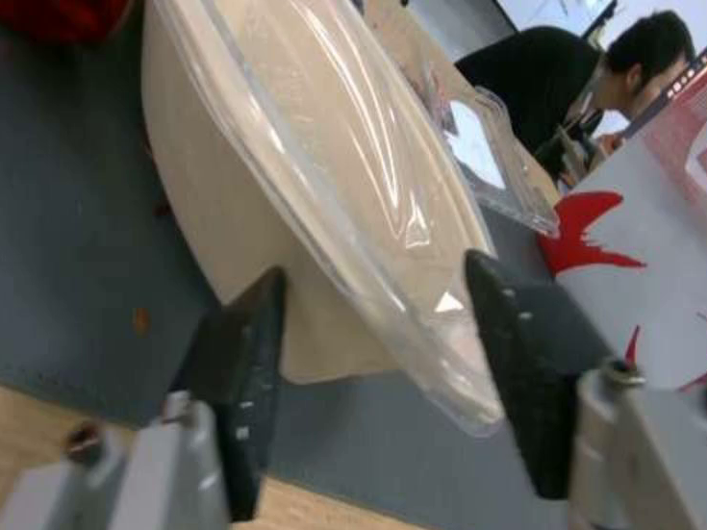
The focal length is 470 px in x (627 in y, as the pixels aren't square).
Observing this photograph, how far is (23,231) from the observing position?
0.129m

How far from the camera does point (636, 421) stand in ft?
0.230

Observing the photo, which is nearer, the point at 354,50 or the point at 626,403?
the point at 626,403

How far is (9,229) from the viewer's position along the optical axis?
12.6 cm

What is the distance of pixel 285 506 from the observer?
0.151 m

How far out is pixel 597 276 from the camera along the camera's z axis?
51.0cm

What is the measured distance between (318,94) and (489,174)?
9.73 inches

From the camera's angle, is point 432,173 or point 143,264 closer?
point 143,264

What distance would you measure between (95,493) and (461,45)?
311.7cm

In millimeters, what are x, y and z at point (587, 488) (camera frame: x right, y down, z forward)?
(40, 29, 82)

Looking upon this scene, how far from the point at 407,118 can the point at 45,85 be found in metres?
0.134

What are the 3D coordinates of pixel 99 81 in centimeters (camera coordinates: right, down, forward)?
(-9.8, -5.3, 17.6)

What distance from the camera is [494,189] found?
38.5 centimetres

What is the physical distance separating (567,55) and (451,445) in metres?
1.723

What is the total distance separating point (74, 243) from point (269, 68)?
0.090m

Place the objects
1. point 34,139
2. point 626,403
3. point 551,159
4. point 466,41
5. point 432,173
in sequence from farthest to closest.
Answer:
point 466,41
point 551,159
point 432,173
point 34,139
point 626,403

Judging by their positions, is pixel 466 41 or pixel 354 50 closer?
pixel 354 50

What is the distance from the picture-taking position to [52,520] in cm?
6.3

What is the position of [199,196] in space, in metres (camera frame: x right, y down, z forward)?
(-0.046, -0.015, 0.137)

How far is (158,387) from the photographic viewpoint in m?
0.137

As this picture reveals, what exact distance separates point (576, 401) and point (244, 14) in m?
0.163

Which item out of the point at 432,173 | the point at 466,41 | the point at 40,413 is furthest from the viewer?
the point at 466,41

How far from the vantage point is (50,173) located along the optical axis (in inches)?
5.64
